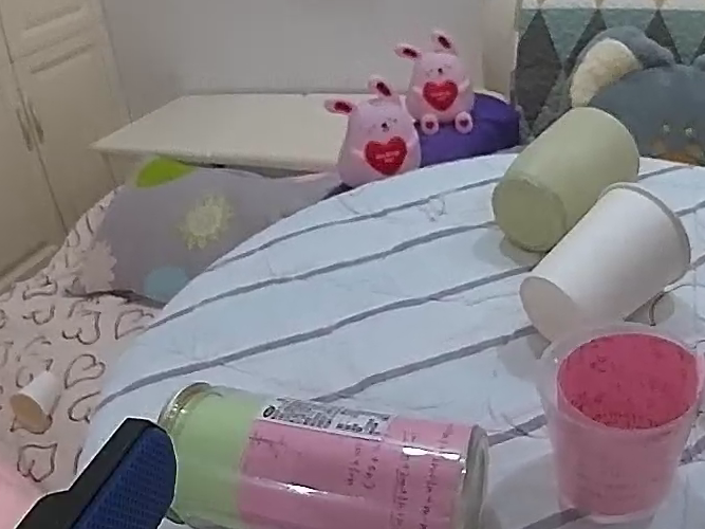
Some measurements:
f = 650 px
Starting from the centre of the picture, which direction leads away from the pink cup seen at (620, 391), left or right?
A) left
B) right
A)
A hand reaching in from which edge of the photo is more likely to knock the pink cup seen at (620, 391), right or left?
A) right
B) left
A)
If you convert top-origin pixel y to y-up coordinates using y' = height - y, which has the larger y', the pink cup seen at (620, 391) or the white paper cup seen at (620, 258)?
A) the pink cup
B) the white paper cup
B)
